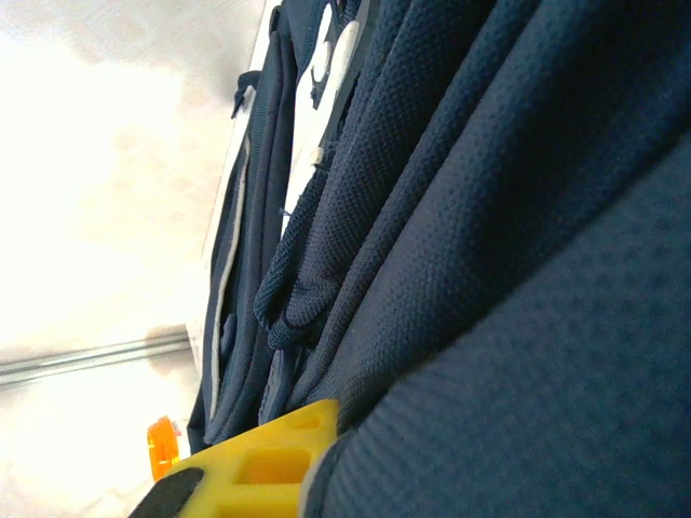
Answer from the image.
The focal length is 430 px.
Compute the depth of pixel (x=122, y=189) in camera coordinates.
51.4 cm.
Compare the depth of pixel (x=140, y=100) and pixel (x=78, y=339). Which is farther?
Pixel (x=78, y=339).
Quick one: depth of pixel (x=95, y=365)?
78.3 cm.
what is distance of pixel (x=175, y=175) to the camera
53.4 cm.
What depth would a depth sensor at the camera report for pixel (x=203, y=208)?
60.4 cm.
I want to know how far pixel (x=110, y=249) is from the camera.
58.8 cm.
